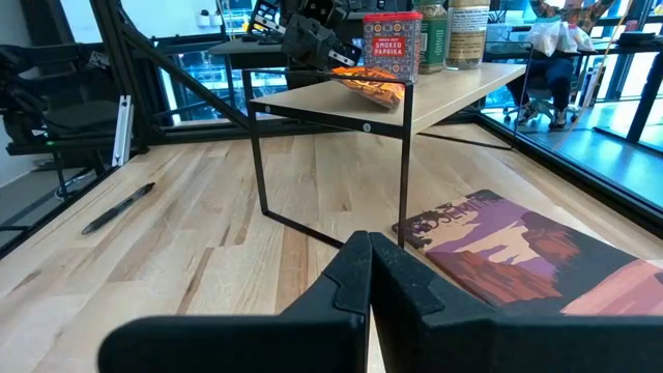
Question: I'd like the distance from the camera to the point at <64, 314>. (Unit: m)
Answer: 0.30 m

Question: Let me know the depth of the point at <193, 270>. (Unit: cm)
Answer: 35 cm

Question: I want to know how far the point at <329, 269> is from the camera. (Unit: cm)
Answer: 8 cm

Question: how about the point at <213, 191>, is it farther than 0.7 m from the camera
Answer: no

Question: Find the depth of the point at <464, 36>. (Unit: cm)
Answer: 49 cm

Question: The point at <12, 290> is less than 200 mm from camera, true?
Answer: no

